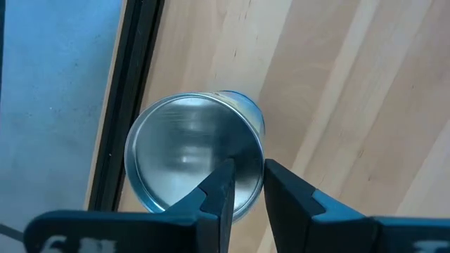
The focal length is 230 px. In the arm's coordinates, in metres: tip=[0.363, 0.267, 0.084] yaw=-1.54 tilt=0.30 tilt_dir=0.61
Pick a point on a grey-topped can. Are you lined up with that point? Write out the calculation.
Grey-topped can: at (191, 150)
Where the gripper would land: (247, 168)
Gap right in the picture: about -0.025 m
Gap up in the picture: about 0.010 m
Picture right, in the arm's axes = (cos(yaw), sin(yaw)) = (cos(-1.54), sin(-1.54)) = (0.031, -1.000)
Picture up, in the arm's axes = (-sin(yaw), cos(yaw)) = (1.000, 0.031)
Move = gap right * picture right + gap up * picture up = -0.025 * (0.031, -1.000) + 0.010 * (1.000, 0.031) = (0.009, 0.025) m
Target = tip + move = (0.363, 0.267) + (0.009, 0.025) = (0.372, 0.292) m
Length of the move = sqrt(0.009^2 + 0.025^2) = 0.027 m
Lined up (within 0.02 m)? 0.027 >= 0.02, so no
